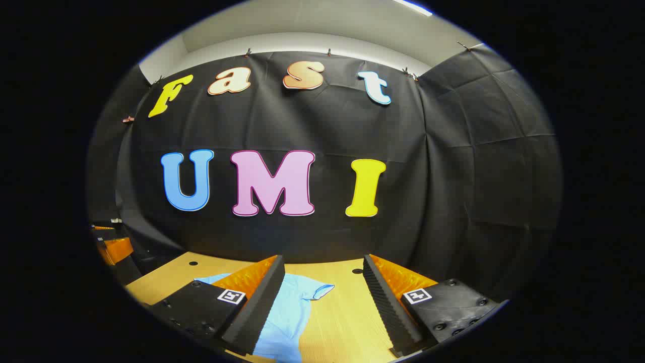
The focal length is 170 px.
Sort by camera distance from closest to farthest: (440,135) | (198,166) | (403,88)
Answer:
(198,166)
(440,135)
(403,88)

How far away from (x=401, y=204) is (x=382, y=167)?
23.7cm

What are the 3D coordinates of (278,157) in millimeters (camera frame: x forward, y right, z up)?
(637, -185, 134)

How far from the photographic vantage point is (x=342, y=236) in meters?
0.74

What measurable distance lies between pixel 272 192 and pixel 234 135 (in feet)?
1.09

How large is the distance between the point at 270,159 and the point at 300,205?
9.89 inches

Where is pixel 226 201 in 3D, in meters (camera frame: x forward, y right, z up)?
(0.609, -0.420, -0.076)

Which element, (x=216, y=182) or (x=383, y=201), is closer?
(x=216, y=182)

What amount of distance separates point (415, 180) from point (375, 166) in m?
0.23

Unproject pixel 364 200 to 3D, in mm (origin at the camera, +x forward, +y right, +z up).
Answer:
(720, 186, -75)

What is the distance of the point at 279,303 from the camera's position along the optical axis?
1.268 ft

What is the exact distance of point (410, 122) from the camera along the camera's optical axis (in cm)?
70.9

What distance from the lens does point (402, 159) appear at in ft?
2.38

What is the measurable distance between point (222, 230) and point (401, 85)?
4.328 ft

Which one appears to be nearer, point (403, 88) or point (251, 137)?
point (251, 137)

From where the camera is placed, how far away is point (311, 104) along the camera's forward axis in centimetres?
64.3

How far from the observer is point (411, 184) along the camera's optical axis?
72.3 cm

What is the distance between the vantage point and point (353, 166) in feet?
2.28

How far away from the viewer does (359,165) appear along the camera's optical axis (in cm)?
69.8

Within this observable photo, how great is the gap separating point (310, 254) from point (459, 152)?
2.962 ft

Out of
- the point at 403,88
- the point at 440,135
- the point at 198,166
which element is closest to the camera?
the point at 198,166

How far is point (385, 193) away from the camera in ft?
2.41

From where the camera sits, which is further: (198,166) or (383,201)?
(383,201)
